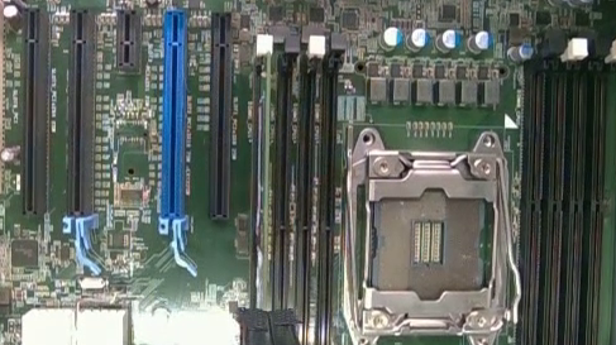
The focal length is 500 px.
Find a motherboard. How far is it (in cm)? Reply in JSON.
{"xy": [308, 113], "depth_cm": 22.7}
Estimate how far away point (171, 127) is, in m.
0.221
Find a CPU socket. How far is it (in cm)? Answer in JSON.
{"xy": [426, 228], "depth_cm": 22.9}
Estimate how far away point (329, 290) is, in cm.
22.9
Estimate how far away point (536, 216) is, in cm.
23.1
